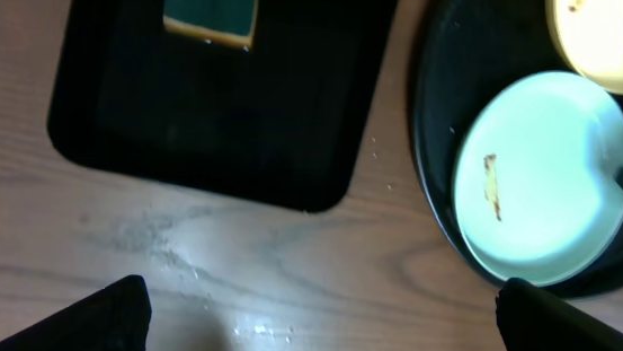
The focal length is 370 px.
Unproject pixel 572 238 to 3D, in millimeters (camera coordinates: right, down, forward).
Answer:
(249, 60, 339)

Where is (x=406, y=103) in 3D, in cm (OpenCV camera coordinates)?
(7.7, -5.8, 29.3)

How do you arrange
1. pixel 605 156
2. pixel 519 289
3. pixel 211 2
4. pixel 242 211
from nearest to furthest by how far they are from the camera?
pixel 519 289, pixel 211 2, pixel 242 211, pixel 605 156

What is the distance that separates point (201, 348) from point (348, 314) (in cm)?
12.1

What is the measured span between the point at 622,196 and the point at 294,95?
32.2 centimetres

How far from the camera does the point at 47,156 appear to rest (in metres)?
0.25

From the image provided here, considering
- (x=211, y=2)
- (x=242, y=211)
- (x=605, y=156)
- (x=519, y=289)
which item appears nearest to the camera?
(x=519, y=289)

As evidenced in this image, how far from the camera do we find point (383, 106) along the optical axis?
28.9cm

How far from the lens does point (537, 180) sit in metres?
0.32

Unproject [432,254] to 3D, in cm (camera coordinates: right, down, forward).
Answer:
(10.6, 6.9, 31.8)

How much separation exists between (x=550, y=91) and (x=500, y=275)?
16.7 cm

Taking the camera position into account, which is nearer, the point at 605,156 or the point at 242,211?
the point at 242,211

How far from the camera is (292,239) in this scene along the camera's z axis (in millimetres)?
291

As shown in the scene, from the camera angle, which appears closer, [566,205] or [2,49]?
[2,49]

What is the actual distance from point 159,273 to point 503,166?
294mm

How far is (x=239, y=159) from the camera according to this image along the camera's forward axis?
27.2 centimetres

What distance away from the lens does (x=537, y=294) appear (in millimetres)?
79

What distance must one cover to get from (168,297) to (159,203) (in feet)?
0.24

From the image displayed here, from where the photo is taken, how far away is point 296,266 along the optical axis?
0.29 m

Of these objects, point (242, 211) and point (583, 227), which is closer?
point (242, 211)

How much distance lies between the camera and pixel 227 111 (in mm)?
265

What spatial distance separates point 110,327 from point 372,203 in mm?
237

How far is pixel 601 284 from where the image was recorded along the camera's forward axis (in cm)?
34.2
